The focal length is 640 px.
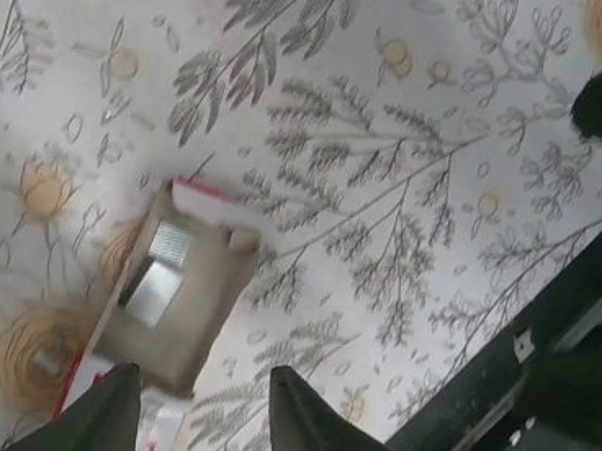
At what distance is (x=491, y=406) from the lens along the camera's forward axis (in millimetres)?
285

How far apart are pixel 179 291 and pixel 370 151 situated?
0.287 feet

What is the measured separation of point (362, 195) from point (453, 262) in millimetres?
48

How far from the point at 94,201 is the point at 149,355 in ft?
0.174

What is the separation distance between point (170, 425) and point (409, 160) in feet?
0.427

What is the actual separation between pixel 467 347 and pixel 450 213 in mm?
54

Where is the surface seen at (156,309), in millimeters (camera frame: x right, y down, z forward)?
(-47, 27, 200)

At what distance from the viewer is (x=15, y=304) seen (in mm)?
189

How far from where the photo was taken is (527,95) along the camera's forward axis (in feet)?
0.882

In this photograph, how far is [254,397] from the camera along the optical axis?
22.2 centimetres

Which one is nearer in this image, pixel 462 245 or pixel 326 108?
pixel 326 108

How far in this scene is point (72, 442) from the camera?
0.089 meters

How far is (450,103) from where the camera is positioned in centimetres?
25.4

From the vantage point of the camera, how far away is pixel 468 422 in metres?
0.281

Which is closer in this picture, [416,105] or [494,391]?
[416,105]

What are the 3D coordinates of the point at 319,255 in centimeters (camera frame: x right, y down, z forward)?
(0.6, 1.1, 23.2)

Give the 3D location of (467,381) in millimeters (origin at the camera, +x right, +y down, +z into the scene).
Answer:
(70, 67, 276)

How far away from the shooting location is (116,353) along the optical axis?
0.197m

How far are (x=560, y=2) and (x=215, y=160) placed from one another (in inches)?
6.15

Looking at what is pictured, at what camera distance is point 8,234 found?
189 mm

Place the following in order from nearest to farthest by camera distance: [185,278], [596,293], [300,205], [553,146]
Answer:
1. [185,278]
2. [300,205]
3. [553,146]
4. [596,293]

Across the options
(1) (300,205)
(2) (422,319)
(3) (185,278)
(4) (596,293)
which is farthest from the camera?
(4) (596,293)
